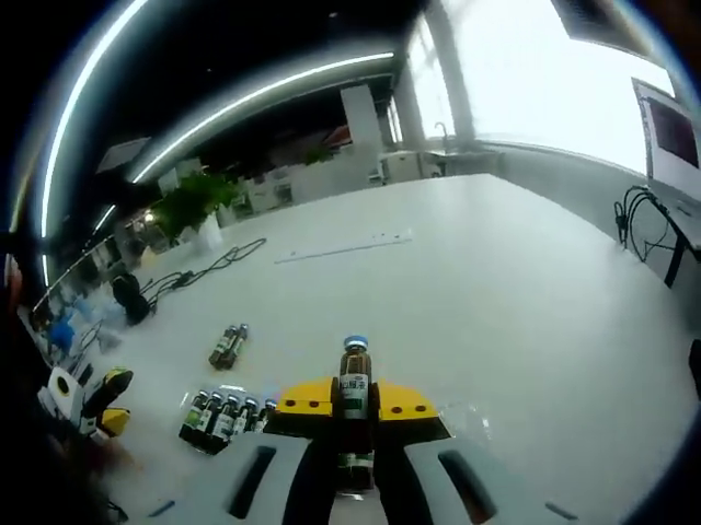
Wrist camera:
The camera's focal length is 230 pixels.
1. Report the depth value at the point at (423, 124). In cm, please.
It's roughly 296.4 centimeters from the lens.
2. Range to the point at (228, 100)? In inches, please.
About 105.3 inches.
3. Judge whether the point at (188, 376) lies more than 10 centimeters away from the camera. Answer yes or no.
yes
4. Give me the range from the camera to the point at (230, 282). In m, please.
Approximately 0.450 meters.
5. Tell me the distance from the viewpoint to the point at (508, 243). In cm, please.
About 35.1 centimeters from the camera.
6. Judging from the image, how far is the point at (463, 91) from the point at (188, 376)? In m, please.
Just about 2.230 meters.
